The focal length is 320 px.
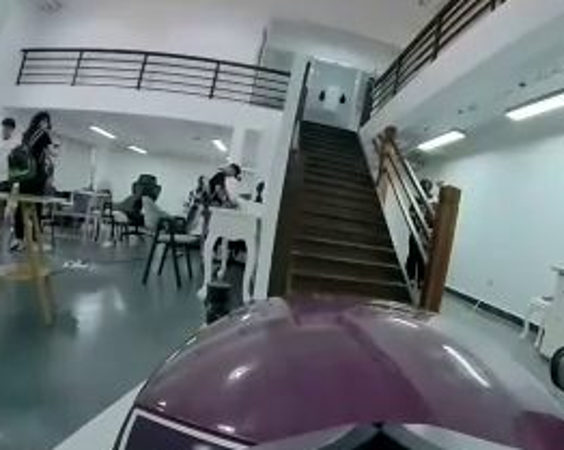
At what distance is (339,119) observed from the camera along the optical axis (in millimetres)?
7457

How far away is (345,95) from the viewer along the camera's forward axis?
7428mm

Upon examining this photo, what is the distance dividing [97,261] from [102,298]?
4.756 feet

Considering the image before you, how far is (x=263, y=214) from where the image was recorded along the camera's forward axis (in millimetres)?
2616

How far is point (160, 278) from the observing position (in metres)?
3.340

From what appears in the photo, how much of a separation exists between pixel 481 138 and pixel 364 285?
2.938 metres

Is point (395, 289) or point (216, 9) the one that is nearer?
point (395, 289)

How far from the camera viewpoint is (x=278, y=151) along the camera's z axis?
8.397ft

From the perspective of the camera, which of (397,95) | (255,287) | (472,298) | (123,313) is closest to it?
(123,313)

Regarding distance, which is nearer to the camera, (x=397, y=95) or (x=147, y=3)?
(x=397, y=95)

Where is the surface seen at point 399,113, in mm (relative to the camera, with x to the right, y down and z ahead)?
(1540, -1579, 4193)

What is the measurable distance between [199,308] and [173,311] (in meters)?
0.200

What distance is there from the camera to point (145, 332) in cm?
200.5

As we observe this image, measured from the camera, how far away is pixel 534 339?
2319 millimetres

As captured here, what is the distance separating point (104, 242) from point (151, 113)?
261.7 cm

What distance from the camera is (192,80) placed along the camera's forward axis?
6.293 m

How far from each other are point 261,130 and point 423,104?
3.414 meters

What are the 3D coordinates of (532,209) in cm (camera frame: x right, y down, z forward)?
(270.9, -23.6, 289.3)

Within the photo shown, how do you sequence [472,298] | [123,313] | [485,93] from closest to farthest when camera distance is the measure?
[123,313] < [485,93] < [472,298]

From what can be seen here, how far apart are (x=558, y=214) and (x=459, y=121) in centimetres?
219.8

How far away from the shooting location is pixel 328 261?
326.6cm

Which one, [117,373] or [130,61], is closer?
[117,373]

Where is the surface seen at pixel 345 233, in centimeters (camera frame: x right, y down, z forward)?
(72.4, 9.5, 372.7)
